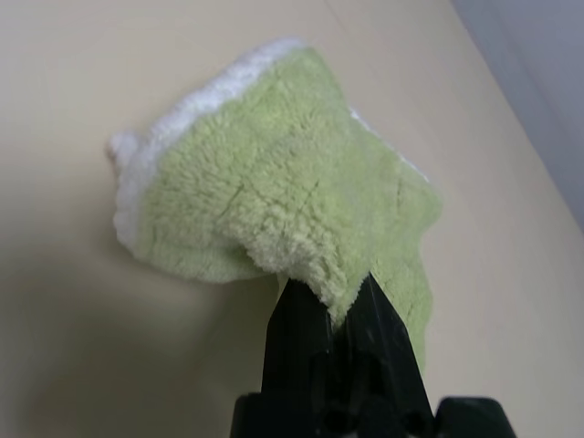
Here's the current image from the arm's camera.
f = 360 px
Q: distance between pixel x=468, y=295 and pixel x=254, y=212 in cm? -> ~31.8 centimeters
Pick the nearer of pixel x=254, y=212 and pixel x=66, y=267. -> pixel x=254, y=212
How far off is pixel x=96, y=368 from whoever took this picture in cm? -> ~12.4 centimeters
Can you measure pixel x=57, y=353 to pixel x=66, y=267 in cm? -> ~2.9 centimeters
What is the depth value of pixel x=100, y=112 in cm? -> ~15.8 centimeters
